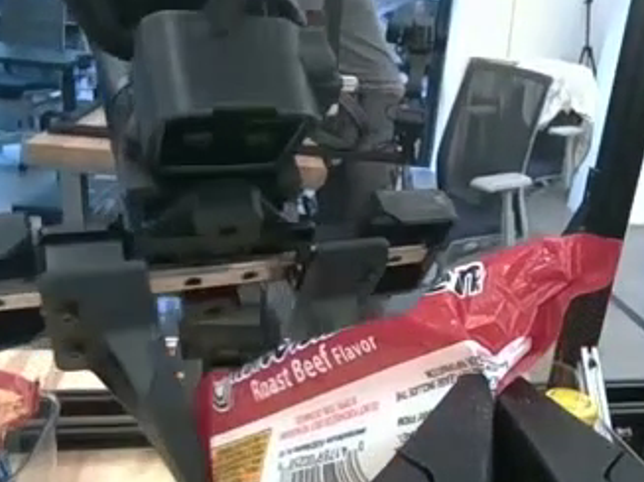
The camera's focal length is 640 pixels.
> Quick one: how much further out is the spot at (568,174) than the spot at (343,266)?
3178 mm
> Distance from camera to the spot at (520,408): does it exceed 200 mm? Reply YES or NO.
NO
> depth from camera for the spot at (103,197)
2296 mm
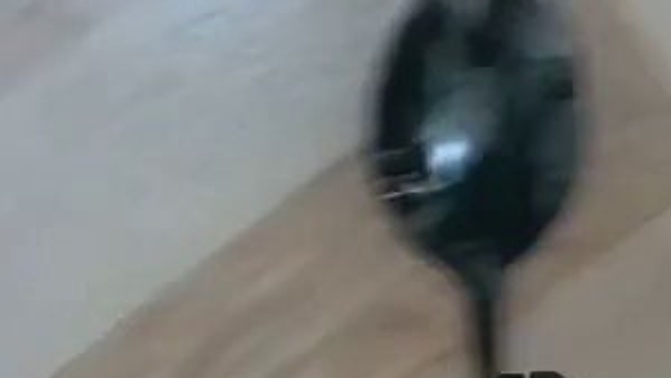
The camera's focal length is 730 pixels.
> Distance from camera to the spot at (437,171): does it exceed 50 mm? Reply YES or NO.
YES
> depth from camera for the spot at (596,367)
140 mm
